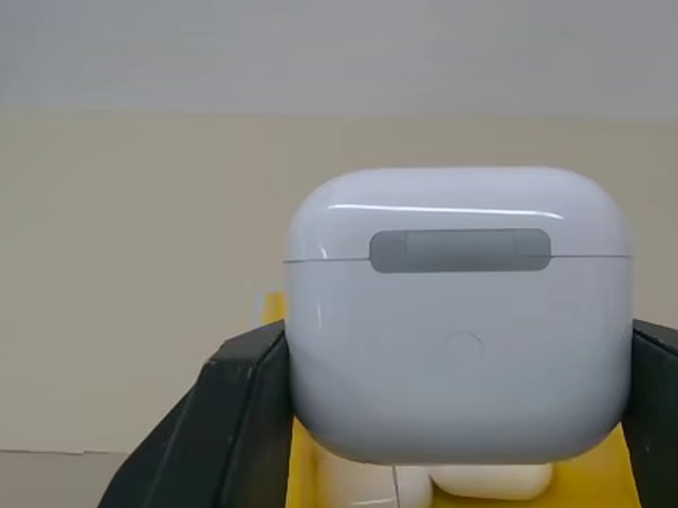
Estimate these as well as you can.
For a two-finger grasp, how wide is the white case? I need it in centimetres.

4.8

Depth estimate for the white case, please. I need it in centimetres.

8.5

